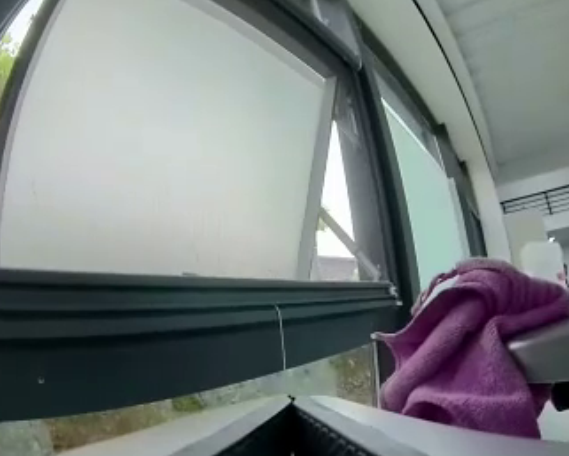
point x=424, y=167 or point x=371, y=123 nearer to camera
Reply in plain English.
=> Point x=371, y=123 is nearer the lens.
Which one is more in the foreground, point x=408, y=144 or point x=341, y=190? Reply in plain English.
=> It looks like point x=341, y=190 is nearer.
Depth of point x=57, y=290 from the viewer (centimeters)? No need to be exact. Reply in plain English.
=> 18 cm, roughly.
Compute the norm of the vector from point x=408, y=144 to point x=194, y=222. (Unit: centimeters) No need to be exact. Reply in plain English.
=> I'd say 128 cm.
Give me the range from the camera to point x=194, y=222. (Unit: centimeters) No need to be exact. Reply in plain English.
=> 53 cm from the camera.
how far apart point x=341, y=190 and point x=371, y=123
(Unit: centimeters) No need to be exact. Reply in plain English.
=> The distance is about 22 cm.
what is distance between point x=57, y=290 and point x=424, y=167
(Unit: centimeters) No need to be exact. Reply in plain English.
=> 174 cm or so.
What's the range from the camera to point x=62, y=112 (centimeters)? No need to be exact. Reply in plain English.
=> It's 38 cm away.
